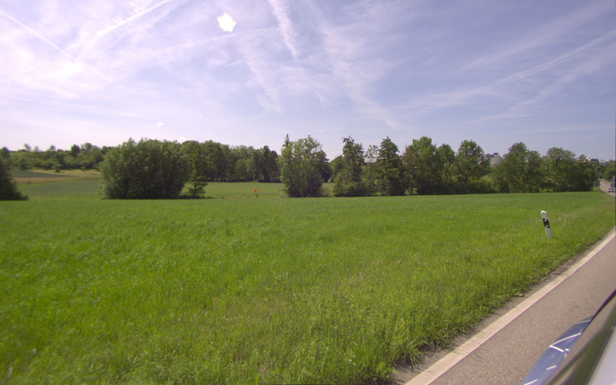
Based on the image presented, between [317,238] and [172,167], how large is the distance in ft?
179

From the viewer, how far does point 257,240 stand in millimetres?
8468

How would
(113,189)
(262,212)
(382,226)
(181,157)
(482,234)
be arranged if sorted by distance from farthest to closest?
(181,157) > (113,189) > (262,212) > (382,226) > (482,234)

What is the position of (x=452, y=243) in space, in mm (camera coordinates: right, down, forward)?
(4132, 1450, 8837)

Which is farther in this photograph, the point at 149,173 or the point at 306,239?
the point at 149,173

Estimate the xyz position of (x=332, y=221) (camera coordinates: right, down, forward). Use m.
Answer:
(1.13, 1.23, 12.48)

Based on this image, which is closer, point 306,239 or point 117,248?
point 117,248

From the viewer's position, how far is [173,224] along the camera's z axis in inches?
465

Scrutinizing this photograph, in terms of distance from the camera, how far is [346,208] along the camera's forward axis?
21.0 metres

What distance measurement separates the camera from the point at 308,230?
35.6 feet

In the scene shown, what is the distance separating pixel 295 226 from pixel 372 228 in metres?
2.76

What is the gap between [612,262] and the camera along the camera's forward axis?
6.71m

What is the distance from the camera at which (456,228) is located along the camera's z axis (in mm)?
11910

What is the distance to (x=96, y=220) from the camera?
44.8 feet

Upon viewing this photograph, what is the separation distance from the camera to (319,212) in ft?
60.7

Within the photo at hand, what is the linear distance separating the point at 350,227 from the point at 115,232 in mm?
7746

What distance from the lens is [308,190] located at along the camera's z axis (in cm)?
7694

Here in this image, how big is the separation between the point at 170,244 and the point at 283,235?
3183 millimetres

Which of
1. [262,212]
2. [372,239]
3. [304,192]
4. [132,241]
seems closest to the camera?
[132,241]

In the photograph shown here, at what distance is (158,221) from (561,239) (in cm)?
1356

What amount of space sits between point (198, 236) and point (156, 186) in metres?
53.2

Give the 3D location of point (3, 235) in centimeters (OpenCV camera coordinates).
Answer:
(-828, 125, 879)

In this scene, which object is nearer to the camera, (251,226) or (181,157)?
(251,226)
